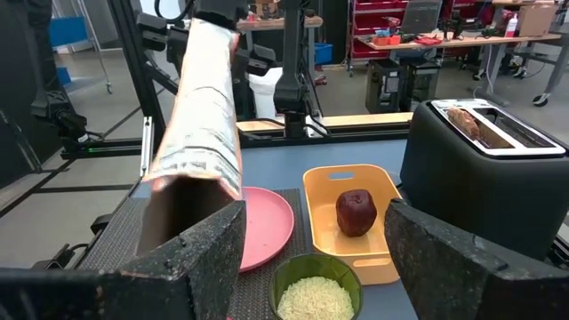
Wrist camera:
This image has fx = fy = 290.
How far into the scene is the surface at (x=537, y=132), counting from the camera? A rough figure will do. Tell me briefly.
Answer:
36 cm.
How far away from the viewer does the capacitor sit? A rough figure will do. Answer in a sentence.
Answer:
I don't see the capacitor anywhere in the frame.
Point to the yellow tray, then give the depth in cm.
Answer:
(x=382, y=192), 49 cm
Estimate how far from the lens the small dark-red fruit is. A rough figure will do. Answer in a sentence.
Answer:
It's 42 cm away.
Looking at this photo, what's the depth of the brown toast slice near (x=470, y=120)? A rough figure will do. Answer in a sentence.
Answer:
The depth is 39 cm.
